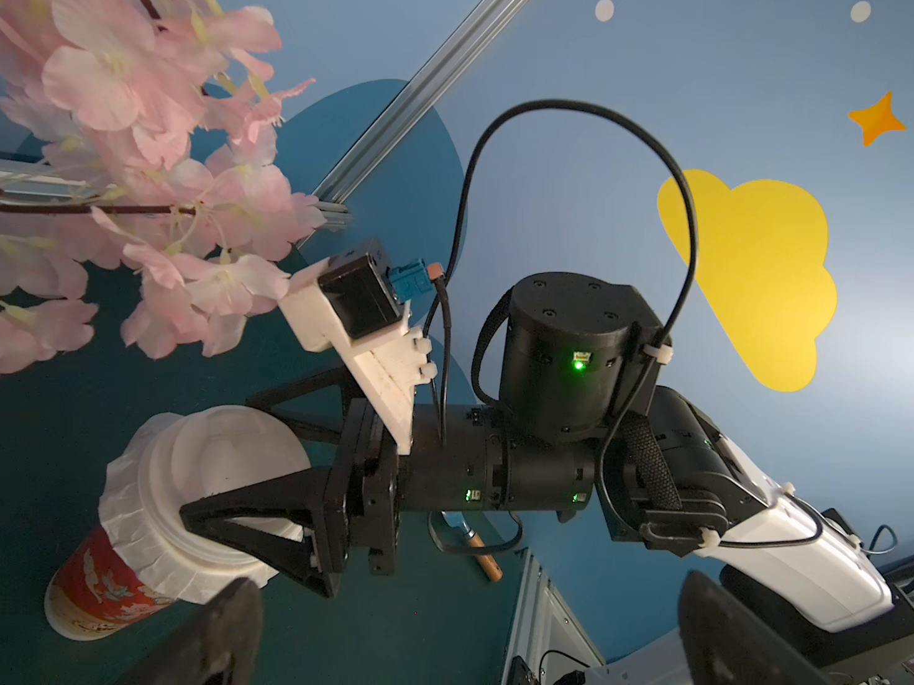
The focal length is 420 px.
Input: Which way should the end effector shift to line up with the lid at (226, 448), left or right?
Output: left
Input: Along the gripper's forward direction, how far do the fingertips have left to the lid at (226, 448) in cm? Digits only.
Output: 12.1
